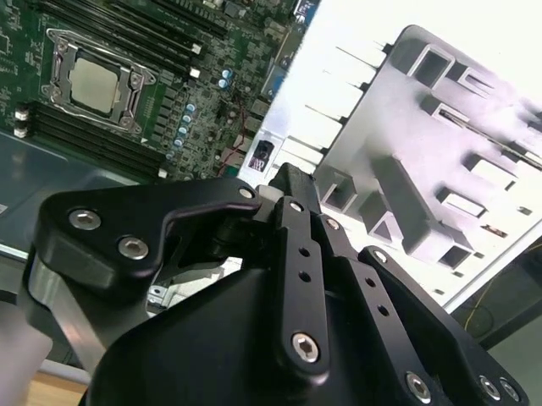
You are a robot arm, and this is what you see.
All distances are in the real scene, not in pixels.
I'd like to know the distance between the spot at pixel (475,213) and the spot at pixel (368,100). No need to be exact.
~8 inches

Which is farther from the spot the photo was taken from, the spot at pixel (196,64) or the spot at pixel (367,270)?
The spot at pixel (196,64) is farther.

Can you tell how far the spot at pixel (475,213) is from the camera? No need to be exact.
The camera is 16 inches from the spot at pixel (475,213).

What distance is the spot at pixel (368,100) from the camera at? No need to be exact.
13 inches.

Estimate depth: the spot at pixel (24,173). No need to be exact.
The depth is 13 inches.

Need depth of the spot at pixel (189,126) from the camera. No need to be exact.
14 inches from the camera.

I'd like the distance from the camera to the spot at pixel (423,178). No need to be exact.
Approximately 15 inches.

